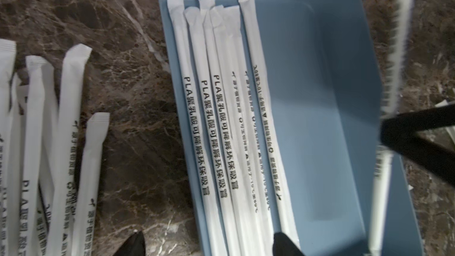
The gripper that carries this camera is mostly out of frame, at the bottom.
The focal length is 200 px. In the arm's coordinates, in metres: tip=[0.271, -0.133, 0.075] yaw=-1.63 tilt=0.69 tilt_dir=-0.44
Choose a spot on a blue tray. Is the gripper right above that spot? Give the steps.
Blue tray: at (324, 82)
Spot straight below the gripper: (179, 210)
Gap right in the image ≈ 0.152 m
Gap up in the image ≈ 0.114 m
Image right, in the arm's axes = (cos(yaw), sin(yaw)) = (cos(-1.63), sin(-1.63)) = (-0.059, -0.998)
Image up, in the arm's axes = (-sin(yaw), cos(yaw)) = (0.998, -0.059)
Move = gap right × image right + gap up × image up = 0.152 × (-0.059, -0.998) + 0.114 × (0.998, -0.059) = (0.105, -0.158) m
Target = tip + move = (0.271, -0.133) + (0.105, -0.158) = (0.376, -0.291) m
Length of the move = √(0.105² + (-0.158)²) = 0.190 m
Lined up (within 0.02 m)? 0.190 ≥ 0.02, so no
